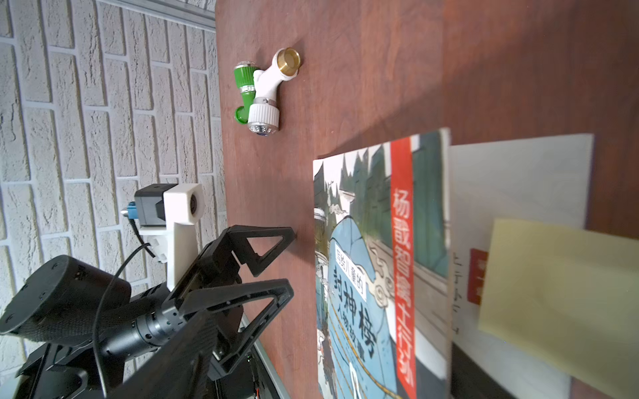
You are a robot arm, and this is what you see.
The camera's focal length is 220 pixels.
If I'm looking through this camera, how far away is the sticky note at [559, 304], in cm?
8.6 centimeters
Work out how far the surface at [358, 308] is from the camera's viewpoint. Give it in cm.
12.5 centimeters
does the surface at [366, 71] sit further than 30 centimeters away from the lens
nope
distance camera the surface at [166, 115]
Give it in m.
0.612 meters
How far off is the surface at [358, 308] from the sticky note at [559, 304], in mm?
82 millimeters
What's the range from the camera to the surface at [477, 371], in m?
0.060 meters
